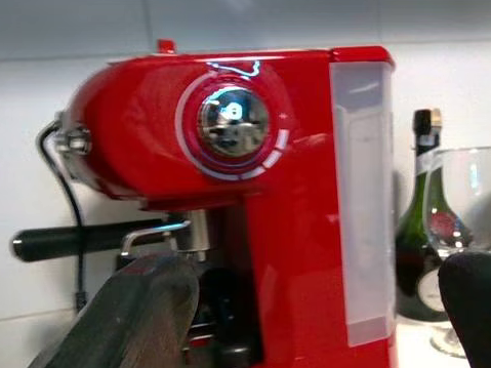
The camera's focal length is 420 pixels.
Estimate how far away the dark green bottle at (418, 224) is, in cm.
46.8
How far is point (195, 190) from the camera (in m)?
0.273
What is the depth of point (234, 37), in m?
0.479
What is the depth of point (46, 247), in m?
0.339
